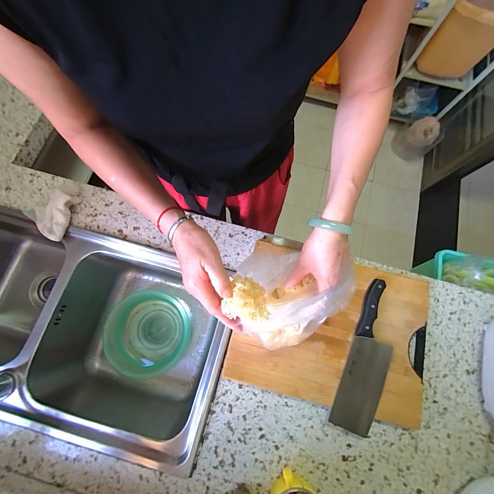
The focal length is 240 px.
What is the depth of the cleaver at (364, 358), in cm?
47.6
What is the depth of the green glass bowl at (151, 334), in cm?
66.8
